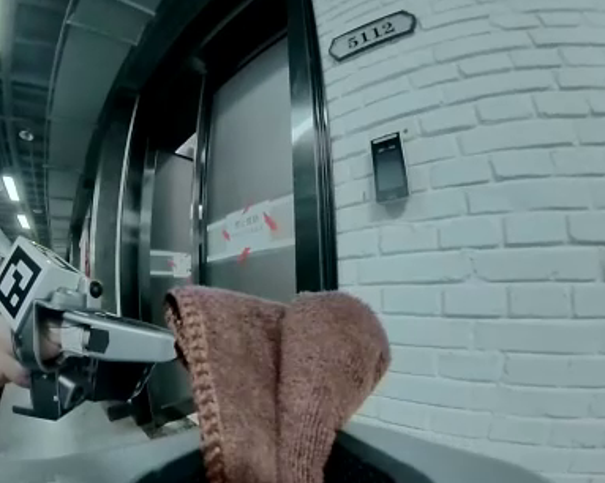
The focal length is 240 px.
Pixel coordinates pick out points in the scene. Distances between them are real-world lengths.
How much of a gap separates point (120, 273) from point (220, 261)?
1.281m

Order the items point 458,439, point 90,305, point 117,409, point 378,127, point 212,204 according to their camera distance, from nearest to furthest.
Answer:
1. point 90,305
2. point 458,439
3. point 378,127
4. point 212,204
5. point 117,409

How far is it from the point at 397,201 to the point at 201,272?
1.116 metres

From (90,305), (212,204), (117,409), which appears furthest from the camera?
(117,409)

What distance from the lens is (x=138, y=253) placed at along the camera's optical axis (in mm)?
1850

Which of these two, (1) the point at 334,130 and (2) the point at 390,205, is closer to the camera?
(2) the point at 390,205

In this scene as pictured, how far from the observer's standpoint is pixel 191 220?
1.308 metres

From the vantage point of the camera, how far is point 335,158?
0.632 meters

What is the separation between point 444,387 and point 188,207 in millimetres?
2352

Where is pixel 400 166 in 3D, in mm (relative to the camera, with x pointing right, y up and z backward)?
(206, 164, -499)

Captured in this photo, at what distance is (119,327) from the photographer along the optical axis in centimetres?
15.2

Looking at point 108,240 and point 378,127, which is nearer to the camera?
point 378,127

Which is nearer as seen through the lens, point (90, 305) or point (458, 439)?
point (90, 305)

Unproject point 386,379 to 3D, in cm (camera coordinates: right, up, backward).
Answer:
(19.3, -30.0, -46.0)

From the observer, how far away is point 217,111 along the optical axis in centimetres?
145.9

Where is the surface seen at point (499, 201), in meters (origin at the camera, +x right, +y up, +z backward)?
(0.375, 0.093, -0.398)

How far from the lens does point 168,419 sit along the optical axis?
1600 mm

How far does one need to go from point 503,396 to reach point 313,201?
595mm

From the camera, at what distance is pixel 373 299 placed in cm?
51.6

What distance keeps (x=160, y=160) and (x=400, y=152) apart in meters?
2.309

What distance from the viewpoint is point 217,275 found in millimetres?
1224

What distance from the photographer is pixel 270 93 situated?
1.129 meters

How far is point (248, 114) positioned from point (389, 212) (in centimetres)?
104.5
